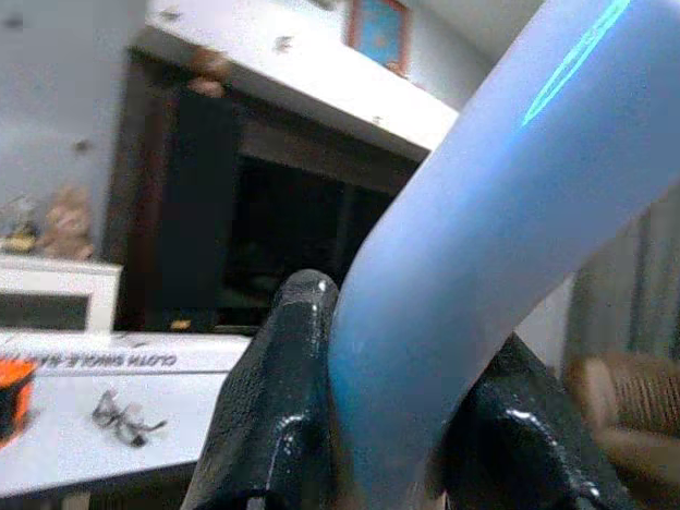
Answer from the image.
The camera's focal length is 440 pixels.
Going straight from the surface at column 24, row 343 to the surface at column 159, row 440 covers 393 mm.
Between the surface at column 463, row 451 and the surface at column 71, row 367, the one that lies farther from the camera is the surface at column 71, row 367.
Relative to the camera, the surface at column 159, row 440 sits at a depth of 614 mm.
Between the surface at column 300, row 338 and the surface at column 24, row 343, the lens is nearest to the surface at column 300, row 338.
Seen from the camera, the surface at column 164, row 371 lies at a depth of 889 mm.
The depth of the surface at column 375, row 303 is 61 mm.
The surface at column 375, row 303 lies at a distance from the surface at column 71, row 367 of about 936 mm.
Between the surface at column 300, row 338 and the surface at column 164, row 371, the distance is 920 mm.
